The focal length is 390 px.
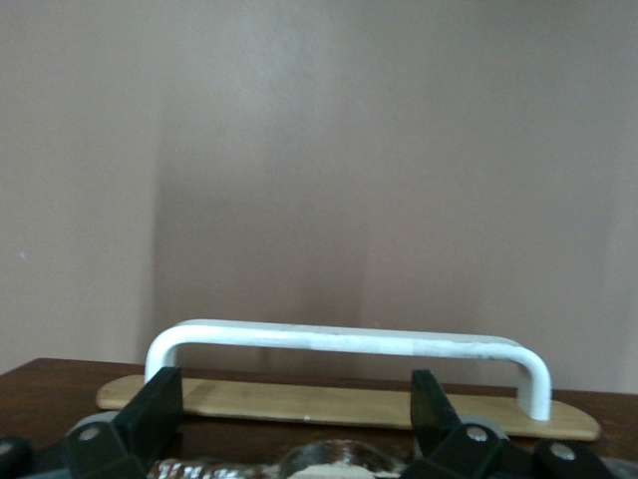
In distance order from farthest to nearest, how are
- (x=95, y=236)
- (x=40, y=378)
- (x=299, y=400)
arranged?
(x=95, y=236), (x=40, y=378), (x=299, y=400)

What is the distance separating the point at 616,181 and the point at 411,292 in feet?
0.58

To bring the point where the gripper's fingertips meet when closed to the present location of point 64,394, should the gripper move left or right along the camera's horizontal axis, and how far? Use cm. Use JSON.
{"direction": "left", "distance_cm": 11.2}

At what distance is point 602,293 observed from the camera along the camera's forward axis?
0.30m

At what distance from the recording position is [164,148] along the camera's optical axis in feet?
0.98

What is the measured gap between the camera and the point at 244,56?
0.953 feet

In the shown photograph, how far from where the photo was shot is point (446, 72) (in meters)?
0.29

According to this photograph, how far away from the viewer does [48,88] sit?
0.30 meters

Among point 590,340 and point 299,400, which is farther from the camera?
point 590,340

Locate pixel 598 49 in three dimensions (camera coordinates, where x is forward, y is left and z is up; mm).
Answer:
(281, -203, 143)

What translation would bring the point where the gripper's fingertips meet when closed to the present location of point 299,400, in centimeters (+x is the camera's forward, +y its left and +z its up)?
(0.1, -0.1, -0.5)

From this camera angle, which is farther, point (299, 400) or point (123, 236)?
point (123, 236)

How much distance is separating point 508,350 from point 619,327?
221mm

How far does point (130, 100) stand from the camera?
11.68 inches

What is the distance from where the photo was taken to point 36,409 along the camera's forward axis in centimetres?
16.8

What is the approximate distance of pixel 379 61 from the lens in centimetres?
28.7

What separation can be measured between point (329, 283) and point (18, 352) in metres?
0.27

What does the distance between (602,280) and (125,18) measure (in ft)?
1.38

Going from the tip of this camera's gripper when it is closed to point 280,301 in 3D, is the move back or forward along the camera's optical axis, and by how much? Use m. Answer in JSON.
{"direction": "forward", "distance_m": 0.146}

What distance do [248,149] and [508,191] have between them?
0.20 m

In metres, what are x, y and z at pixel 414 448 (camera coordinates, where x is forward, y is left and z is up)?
(0.144, -0.034, -0.077)

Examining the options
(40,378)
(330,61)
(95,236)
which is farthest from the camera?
(95,236)

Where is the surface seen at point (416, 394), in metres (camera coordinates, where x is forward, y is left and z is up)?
(0.142, -0.035, -0.056)

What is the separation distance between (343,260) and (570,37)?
9.25 inches

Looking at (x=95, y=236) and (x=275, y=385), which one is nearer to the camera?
(x=275, y=385)

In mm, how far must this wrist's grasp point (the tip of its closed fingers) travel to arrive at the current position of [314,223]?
159

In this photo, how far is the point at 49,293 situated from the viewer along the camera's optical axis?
0.32 m
